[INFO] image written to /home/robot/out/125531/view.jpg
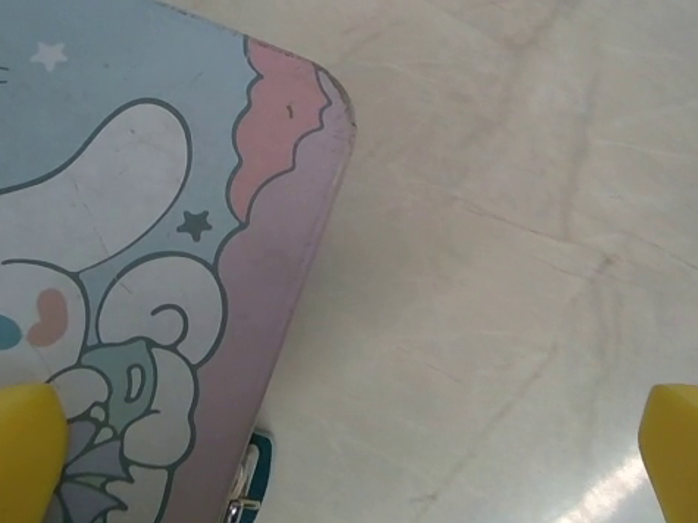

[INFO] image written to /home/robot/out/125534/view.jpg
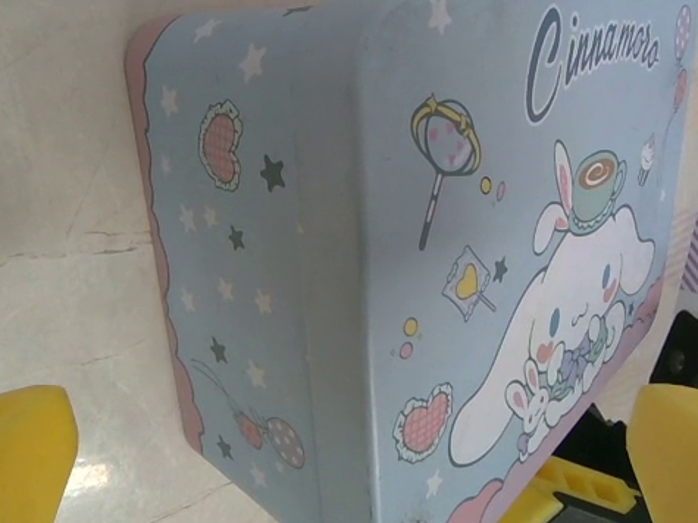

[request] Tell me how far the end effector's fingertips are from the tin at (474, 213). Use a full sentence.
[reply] The straight-line distance between the gripper tips and the tin at (474, 213) is 43 millimeters.
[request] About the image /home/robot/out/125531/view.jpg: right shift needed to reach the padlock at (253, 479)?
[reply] No
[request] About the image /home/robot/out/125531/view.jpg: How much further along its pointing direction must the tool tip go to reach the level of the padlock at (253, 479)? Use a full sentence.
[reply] The axial distance from the jaws to the padlock at (253, 479) is 45 millimeters.
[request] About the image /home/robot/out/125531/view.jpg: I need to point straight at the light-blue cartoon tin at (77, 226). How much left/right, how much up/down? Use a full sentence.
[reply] To aim the arm at the light-blue cartoon tin at (77, 226), jog it 47 millimeters left and 25 millimeters up.
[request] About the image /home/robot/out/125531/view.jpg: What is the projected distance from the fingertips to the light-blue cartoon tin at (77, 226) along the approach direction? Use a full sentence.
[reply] Projected onto the approach axis, the distance from the fingertips to the light-blue cartoon tin at (77, 226) comes to 18 millimeters.
